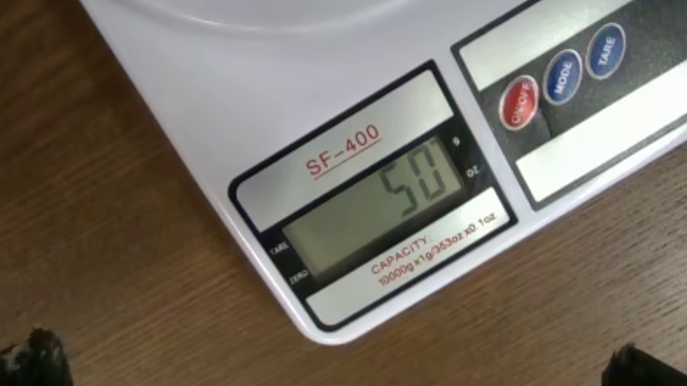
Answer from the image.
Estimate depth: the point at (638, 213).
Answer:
19.0 cm.
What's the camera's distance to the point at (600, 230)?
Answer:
19.0 cm.
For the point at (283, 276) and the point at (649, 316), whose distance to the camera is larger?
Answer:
The point at (649, 316).
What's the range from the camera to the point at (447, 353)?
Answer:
19.4 cm.
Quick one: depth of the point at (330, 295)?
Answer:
17.1 cm.
